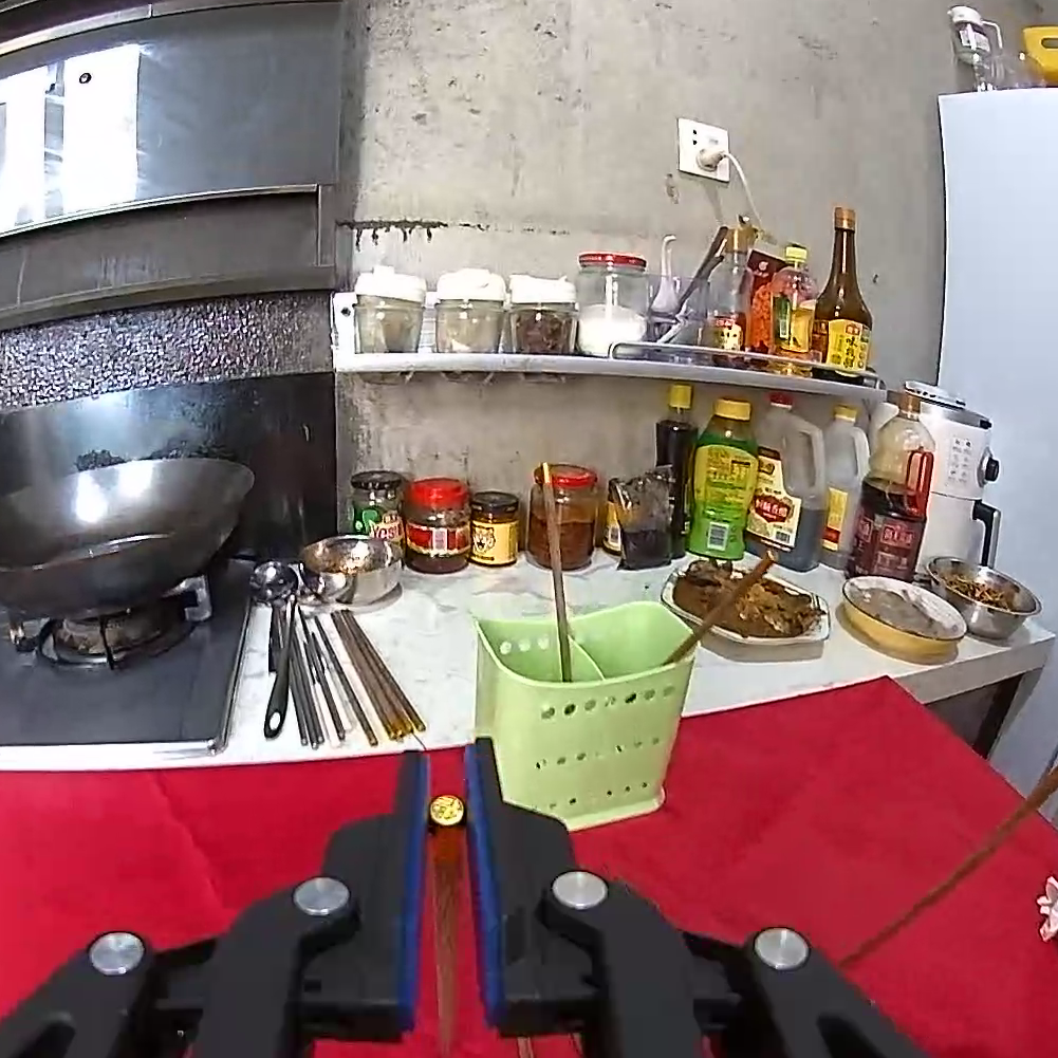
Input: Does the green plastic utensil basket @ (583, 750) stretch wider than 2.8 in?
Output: yes
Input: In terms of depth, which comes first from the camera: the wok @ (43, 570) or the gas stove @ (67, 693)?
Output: the wok
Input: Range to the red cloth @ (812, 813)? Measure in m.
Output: 0.43 m
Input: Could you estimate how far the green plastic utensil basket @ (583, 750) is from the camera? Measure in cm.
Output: 41 cm
